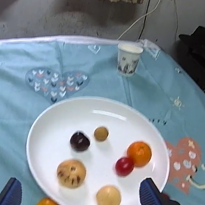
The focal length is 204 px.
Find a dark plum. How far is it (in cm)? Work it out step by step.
Location: (80, 141)
Edges: (72, 135), (87, 149)
Size in the image = √((87 - 72)² + (149 - 135)²) = 21 px
True size ≈ 3.6 cm
Depth = focal length · true size / size in the image = 204 · 3.6 / 21 = 35.0 cm
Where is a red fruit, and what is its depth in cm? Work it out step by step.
Location: (124, 165)
Edges: (116, 174), (131, 159)
Size in the image = √((131 - 116)² + (174 - 159)²) = 21 px
True size ≈ 3.5 cm
Depth = focal length · true size / size in the image = 204 · 3.5 / 21 = 34.0 cm
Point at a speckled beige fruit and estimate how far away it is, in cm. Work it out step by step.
Location: (71, 173)
Edges: (56, 174), (85, 174)
Size in the image = 85 - 56 = 29 px
True size ≈ 4.4 cm
Depth = focal length · true size / size in the image = 204 · 4.4 / 29 = 31.0 cm
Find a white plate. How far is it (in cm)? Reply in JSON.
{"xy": [46, 145], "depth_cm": 36.2}
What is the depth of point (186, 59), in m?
1.20
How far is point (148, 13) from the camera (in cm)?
107.8
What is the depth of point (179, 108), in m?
0.49
